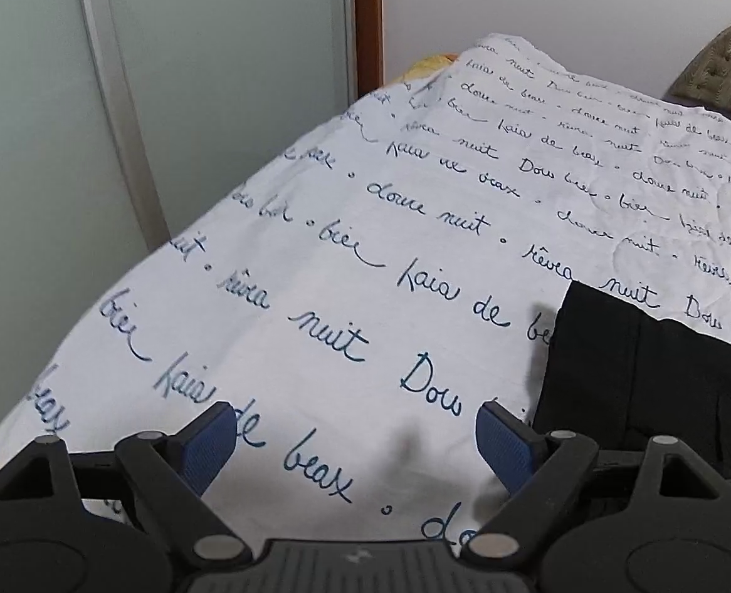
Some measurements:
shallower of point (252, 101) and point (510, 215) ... point (510, 215)
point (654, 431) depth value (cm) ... 19.4
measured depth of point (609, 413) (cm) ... 20.7
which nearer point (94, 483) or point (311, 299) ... point (94, 483)
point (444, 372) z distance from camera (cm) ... 24.1
